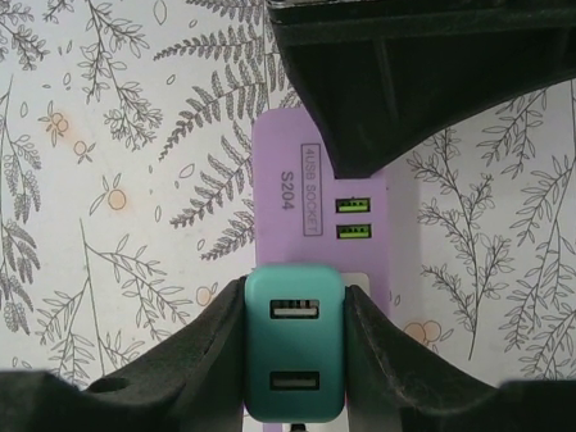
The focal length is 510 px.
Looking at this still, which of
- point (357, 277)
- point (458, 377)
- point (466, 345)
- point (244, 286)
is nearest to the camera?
point (458, 377)

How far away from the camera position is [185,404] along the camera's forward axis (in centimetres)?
6.4

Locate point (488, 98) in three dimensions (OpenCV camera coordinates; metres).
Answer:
(0.052, -0.031, 0.129)

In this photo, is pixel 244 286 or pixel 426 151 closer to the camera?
pixel 244 286

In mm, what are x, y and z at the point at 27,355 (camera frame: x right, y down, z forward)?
(-116, 62, 224)

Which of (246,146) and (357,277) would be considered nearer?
(357,277)

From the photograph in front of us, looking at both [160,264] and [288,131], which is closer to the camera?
[288,131]

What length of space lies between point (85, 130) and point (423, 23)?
16.8cm

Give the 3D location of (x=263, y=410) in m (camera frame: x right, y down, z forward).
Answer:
(-0.006, 0.049, 0.125)

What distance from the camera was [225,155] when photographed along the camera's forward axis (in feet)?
0.716

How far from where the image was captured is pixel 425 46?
0.406 feet

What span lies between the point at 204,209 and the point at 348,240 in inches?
2.72

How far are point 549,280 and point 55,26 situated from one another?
23.9 centimetres

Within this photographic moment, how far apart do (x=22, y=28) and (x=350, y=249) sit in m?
0.175

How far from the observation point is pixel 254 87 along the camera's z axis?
0.218 metres

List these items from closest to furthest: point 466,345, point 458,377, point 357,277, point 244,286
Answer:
point 458,377 → point 244,286 → point 357,277 → point 466,345

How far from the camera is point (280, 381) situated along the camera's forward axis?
12.6cm

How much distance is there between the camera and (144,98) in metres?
0.222

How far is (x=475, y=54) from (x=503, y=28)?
0.081ft

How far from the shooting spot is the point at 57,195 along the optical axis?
0.224 m

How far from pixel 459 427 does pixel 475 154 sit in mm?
186

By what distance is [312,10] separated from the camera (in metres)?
0.104

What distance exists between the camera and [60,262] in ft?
0.734
